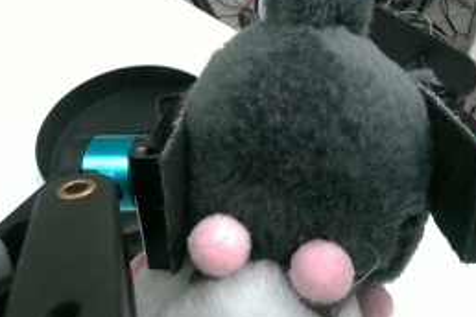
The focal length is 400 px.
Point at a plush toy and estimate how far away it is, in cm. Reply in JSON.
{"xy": [305, 122], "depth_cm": 7.8}
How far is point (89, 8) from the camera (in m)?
0.46
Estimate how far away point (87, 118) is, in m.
0.35
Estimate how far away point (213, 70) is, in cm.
8.6
